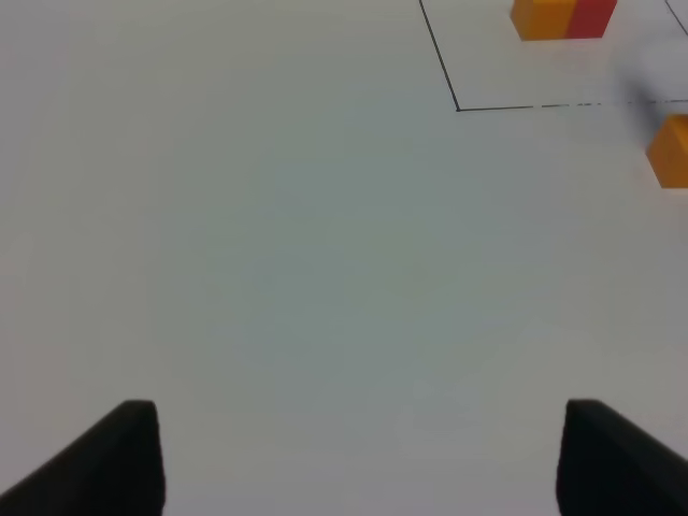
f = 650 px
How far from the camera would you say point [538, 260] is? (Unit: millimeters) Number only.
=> 431
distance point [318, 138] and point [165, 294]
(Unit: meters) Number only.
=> 0.170
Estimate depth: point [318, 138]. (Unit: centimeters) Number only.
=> 48.7
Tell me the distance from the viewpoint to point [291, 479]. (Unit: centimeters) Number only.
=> 33.1
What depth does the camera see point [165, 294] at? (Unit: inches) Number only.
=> 15.5
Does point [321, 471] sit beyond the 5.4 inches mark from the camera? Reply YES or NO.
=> YES.
